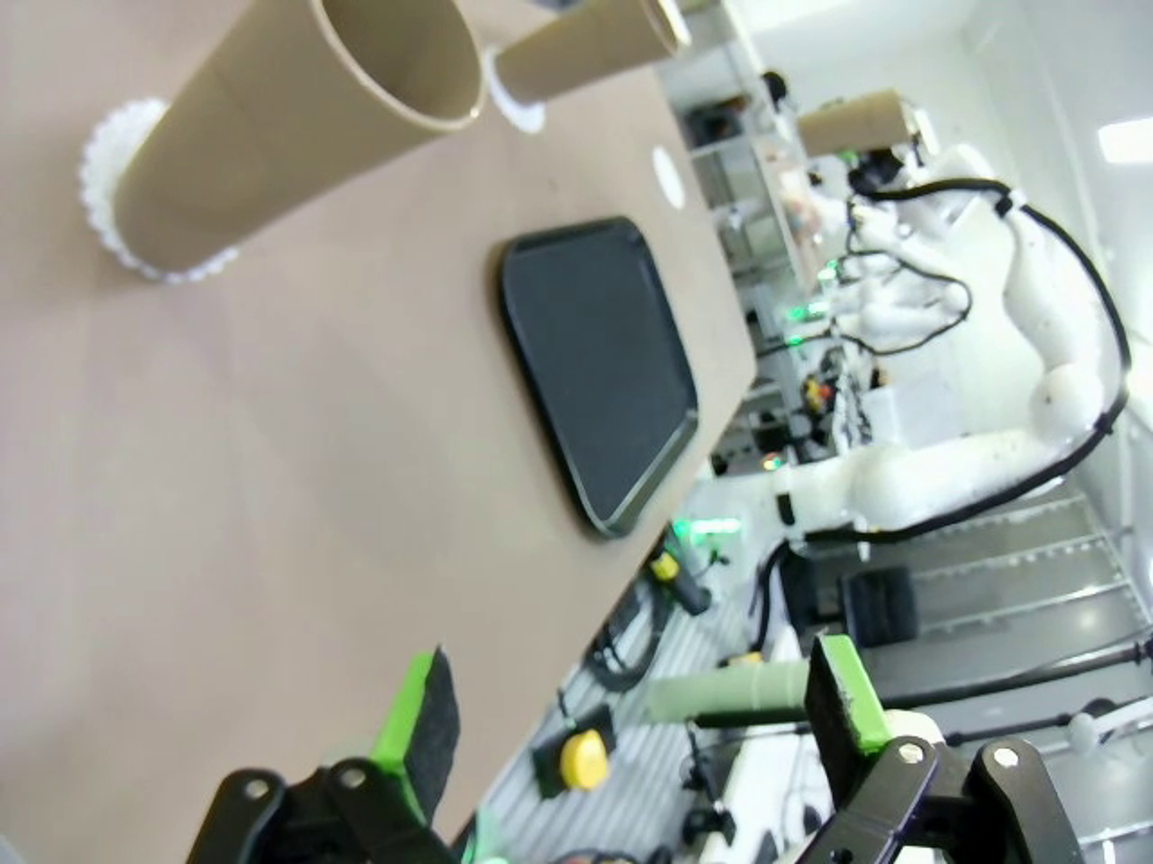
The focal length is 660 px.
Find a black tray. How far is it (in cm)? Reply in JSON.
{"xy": [590, 324], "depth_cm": 60.1}
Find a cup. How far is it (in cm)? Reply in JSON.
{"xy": [317, 90], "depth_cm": 16.3}
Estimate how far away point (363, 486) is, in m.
0.339
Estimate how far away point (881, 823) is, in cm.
7.7
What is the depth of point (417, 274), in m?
0.408
